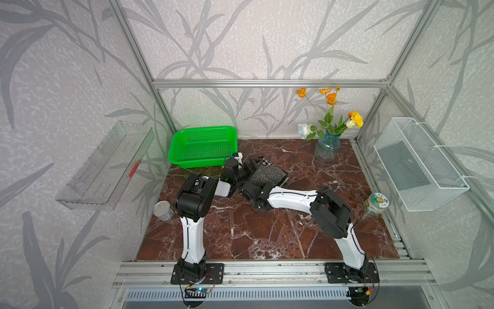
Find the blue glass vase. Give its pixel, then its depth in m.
(327, 147), 1.032 m
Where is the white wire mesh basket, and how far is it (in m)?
(398, 146), 0.943 m
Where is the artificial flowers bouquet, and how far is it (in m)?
(333, 123), 0.984 m
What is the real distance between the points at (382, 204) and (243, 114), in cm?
84.9
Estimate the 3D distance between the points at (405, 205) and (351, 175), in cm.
35.2
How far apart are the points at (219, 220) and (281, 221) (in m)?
0.291
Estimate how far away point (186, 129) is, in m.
1.208
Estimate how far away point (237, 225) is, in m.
0.880
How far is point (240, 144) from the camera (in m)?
1.207
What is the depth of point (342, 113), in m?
1.135
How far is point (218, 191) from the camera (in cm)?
68.4
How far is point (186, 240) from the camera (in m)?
0.602
